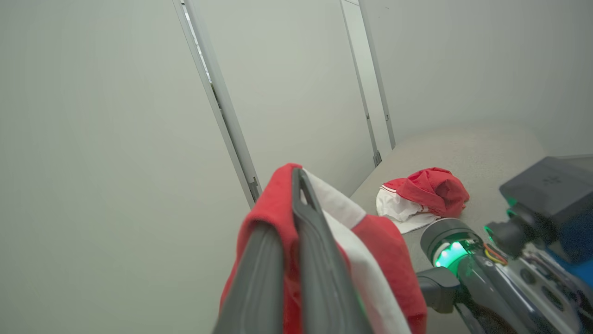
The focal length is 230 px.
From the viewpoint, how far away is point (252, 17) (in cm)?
79.5

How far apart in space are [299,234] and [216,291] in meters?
0.716

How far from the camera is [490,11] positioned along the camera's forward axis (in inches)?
34.56

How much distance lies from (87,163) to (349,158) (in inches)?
45.21

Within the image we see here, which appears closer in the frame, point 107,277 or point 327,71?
point 107,277

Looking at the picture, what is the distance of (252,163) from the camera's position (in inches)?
30.76

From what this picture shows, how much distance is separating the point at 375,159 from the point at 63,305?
1.590 meters

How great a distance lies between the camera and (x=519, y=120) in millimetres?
953

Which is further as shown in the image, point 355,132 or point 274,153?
point 355,132

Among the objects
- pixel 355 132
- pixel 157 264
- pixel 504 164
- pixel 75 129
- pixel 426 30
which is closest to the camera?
pixel 75 129

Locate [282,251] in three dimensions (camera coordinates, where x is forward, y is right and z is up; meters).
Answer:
(0.066, -0.004, -0.027)

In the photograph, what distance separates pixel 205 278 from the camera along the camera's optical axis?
62.5 centimetres

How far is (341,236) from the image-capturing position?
0.089 metres

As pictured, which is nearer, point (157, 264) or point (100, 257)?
point (100, 257)

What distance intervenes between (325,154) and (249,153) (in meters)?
0.480

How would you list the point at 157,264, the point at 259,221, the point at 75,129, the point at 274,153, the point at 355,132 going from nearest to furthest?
the point at 259,221 → the point at 75,129 → the point at 157,264 → the point at 274,153 → the point at 355,132

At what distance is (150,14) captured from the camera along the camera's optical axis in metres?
0.546

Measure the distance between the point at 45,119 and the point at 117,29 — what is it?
0.814 ft

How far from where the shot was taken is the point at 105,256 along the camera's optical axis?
46.1 centimetres

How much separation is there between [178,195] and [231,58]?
452mm

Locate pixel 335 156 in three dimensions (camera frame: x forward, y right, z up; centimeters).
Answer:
(121.0, 20.6, 1.8)

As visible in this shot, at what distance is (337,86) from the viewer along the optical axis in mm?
1264

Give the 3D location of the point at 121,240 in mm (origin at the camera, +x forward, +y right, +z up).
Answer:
(484, -387, -178)
